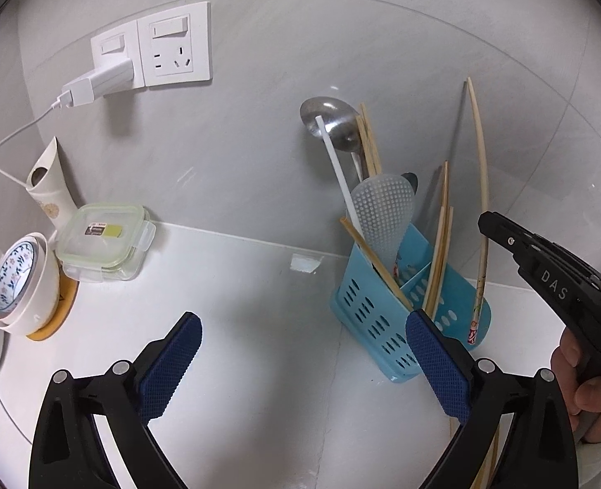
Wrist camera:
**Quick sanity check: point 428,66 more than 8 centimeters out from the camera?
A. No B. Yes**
B

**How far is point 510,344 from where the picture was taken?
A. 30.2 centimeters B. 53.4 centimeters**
A

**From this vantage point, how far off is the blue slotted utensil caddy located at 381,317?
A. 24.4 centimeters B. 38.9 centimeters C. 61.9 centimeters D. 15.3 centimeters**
A

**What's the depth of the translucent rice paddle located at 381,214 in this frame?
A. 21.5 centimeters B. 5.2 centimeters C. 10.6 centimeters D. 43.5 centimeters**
A

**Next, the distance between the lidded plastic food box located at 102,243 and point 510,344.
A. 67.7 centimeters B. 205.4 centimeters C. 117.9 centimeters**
A

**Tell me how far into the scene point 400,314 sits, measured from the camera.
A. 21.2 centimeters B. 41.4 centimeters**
A

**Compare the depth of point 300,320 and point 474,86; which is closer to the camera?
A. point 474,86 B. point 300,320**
A

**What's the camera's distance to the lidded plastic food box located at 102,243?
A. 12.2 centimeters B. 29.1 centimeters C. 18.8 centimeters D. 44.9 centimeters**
B

